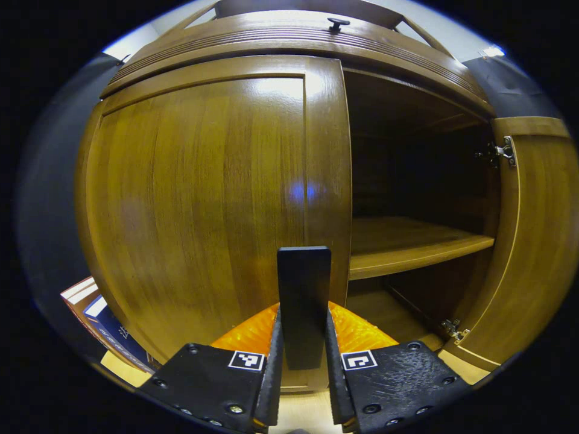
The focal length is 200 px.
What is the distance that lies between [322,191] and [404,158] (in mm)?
400

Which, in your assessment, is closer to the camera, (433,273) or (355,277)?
(355,277)

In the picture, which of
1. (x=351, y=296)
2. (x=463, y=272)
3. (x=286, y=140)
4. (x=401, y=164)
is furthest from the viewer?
(x=351, y=296)

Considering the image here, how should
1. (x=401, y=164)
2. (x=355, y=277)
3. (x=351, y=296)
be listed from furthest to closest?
1. (x=351, y=296)
2. (x=401, y=164)
3. (x=355, y=277)

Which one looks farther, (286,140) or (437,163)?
(437,163)

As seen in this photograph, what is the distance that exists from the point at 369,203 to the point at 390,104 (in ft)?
1.034

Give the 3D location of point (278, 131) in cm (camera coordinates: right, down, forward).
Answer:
(-0.8, -6.4, 11.7)

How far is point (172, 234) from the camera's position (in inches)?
4.82

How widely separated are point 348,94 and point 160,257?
0.267 metres

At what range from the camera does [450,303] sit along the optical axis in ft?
0.751

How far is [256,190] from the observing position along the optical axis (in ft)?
0.402

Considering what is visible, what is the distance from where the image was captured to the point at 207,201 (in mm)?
121

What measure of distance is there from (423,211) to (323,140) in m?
0.347

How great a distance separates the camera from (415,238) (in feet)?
0.698

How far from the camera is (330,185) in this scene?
0.125 meters

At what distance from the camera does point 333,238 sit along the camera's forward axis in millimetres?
131

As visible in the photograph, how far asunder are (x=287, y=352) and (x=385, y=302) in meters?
0.430

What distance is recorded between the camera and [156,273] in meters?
0.126

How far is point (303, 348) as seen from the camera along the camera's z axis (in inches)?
4.54

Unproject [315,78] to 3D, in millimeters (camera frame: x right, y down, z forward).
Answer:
(16, -120, 110)

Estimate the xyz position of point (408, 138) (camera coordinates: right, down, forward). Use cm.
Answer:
(27.4, -21.3, 35.4)

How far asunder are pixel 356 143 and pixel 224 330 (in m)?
0.493
